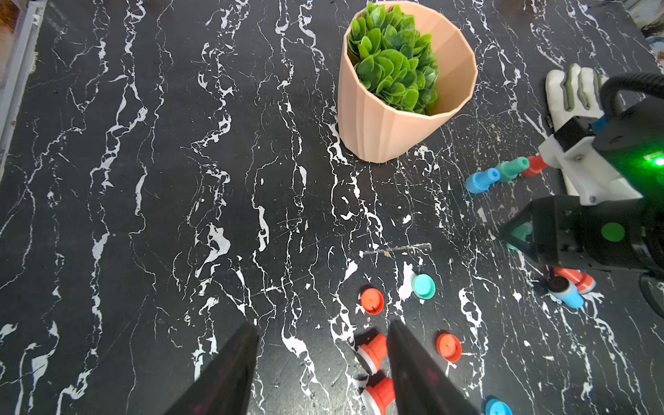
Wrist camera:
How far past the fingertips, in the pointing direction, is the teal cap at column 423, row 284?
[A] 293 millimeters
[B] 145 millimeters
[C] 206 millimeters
B
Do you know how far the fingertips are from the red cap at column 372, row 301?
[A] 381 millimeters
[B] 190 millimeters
B
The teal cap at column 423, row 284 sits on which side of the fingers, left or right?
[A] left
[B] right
B
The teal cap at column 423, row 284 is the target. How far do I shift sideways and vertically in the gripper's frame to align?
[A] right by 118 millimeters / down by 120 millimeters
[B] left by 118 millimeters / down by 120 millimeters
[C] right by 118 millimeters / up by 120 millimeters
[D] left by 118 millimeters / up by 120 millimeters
A
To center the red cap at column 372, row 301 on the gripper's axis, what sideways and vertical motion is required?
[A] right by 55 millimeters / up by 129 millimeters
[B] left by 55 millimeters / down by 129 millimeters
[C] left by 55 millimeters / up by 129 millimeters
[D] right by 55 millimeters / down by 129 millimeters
D
